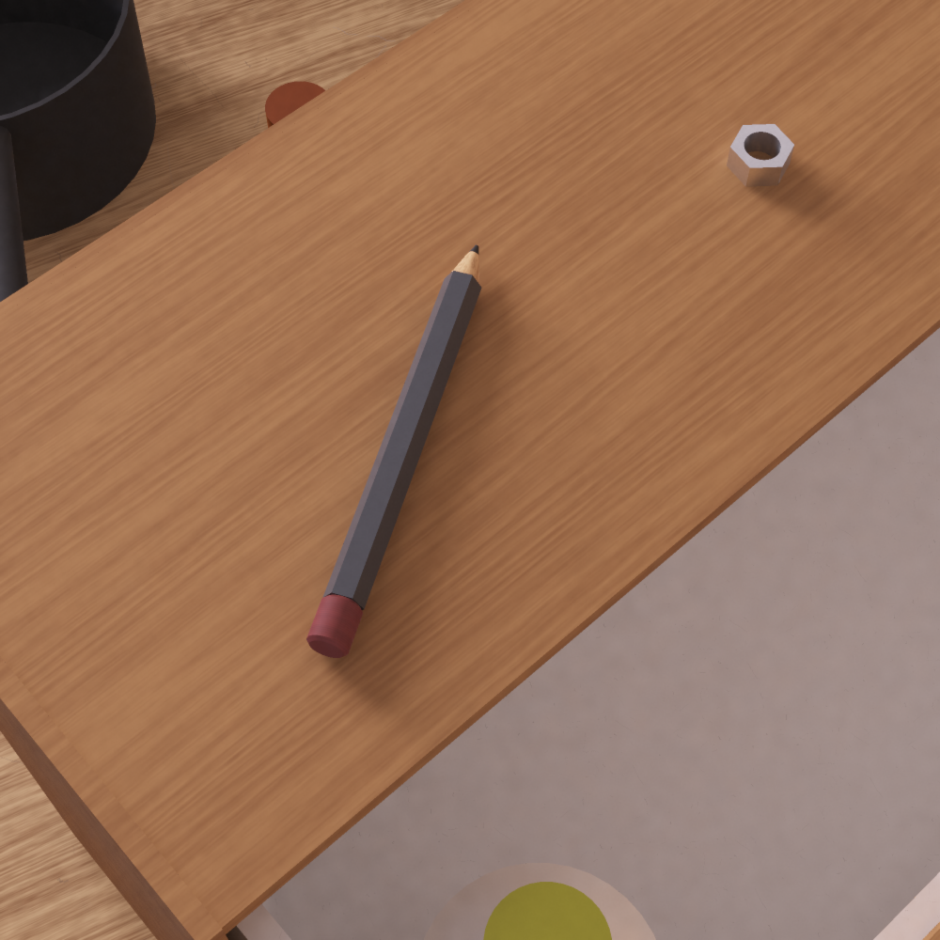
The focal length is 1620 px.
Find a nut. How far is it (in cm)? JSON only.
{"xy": [761, 143], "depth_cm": 47.1}
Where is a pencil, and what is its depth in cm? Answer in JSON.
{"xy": [396, 462], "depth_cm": 41.0}
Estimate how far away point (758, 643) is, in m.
0.57
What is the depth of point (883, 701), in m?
0.56
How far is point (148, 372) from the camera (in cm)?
43.6
